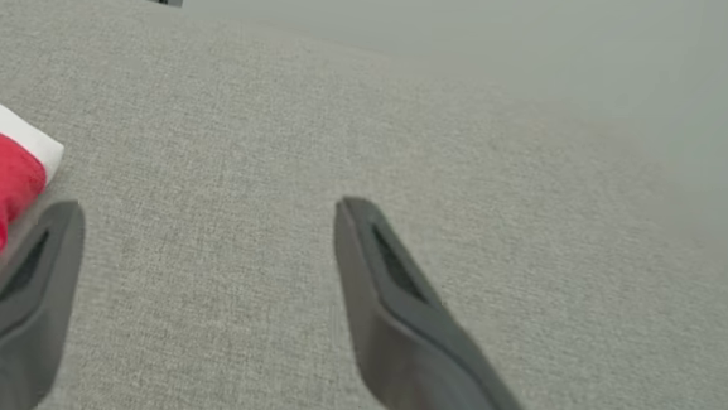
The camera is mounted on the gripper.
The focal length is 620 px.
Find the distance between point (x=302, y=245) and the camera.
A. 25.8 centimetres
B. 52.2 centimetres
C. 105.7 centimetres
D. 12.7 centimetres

A. 25.8 centimetres

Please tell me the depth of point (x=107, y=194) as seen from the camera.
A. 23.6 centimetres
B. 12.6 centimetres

A. 23.6 centimetres

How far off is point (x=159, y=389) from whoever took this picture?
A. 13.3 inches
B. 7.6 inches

B. 7.6 inches

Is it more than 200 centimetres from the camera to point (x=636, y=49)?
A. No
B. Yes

A. No

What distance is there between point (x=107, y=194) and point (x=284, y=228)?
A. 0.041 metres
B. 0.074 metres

B. 0.074 metres

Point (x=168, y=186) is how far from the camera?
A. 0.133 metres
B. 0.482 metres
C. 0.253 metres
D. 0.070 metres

C. 0.253 metres

